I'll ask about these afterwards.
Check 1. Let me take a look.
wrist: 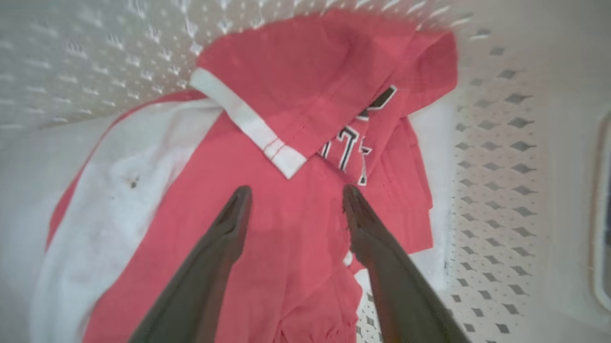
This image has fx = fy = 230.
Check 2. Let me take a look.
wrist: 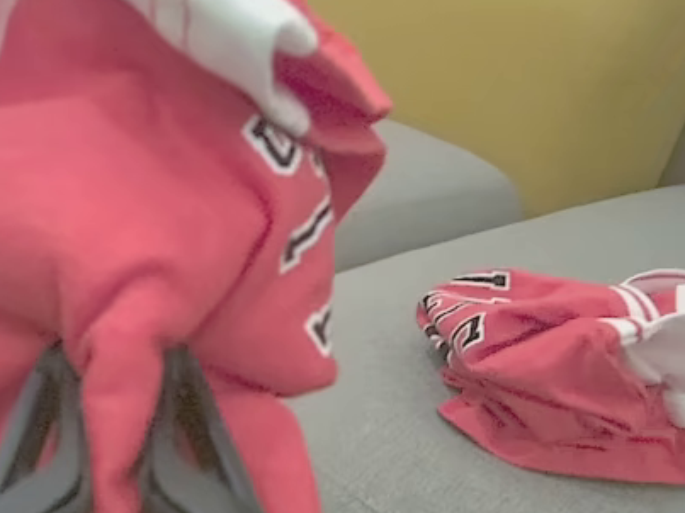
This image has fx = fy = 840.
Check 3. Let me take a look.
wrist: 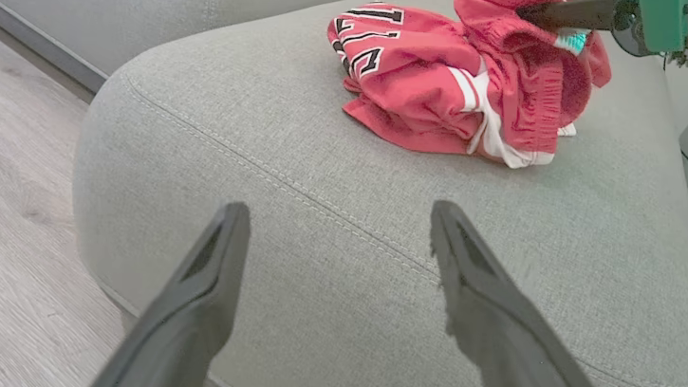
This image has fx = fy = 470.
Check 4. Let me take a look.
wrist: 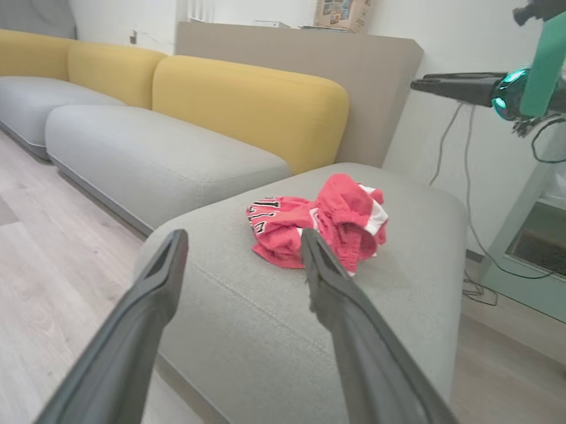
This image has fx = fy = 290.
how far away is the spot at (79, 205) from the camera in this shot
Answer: 115.9 centimetres.
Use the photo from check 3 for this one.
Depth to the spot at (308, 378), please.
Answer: 36.0 centimetres.
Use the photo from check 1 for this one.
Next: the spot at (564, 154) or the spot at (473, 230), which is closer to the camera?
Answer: The spot at (564, 154).
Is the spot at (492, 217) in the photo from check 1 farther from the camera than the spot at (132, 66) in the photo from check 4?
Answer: No.
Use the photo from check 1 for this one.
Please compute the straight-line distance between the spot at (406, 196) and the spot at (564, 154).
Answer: 7.9 centimetres.
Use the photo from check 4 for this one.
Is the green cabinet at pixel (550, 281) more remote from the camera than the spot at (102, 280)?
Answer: Yes.
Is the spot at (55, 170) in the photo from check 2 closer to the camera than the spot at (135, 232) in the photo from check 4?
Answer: Yes.
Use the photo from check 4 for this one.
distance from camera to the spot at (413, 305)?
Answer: 47.5 centimetres.
